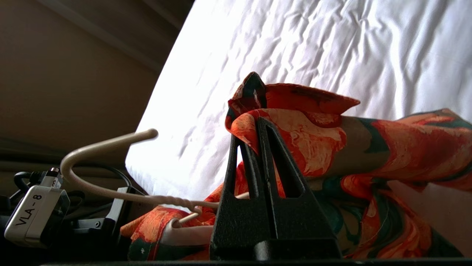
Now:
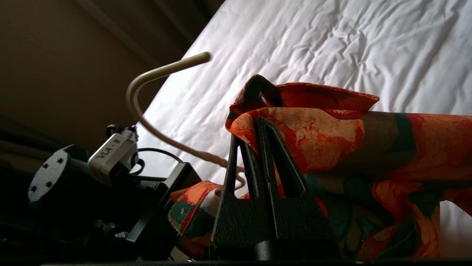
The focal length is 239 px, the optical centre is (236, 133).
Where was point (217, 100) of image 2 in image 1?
[212, 89]
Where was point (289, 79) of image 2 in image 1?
[284, 54]
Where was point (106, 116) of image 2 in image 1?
[112, 120]
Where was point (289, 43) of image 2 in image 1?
[279, 12]
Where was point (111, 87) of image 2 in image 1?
[110, 91]
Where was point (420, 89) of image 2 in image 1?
[436, 38]
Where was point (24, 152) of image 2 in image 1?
[41, 169]
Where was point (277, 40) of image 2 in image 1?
[266, 11]
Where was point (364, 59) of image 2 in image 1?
[366, 15]
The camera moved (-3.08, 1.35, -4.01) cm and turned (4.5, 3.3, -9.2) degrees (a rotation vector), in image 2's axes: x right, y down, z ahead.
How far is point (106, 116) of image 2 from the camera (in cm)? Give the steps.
In image 1: (112, 120)
Lens distortion: small
Corrected for the turn = (112, 120) rotated by (-4.5, -3.3, 9.2) degrees = (97, 117)
Disparity in x = 97 - 106 = -9 px, too small to triangulate
Depth ≈ 141.2 cm
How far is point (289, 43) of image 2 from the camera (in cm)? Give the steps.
In image 1: (279, 12)
Lens distortion: small
Corrected for the turn = (279, 12) rotated by (-4.5, -3.3, 9.2) degrees = (280, 43)
Disparity in x = 280 - 289 = -9 px, too small to triangulate
Depth ≈ 68.0 cm
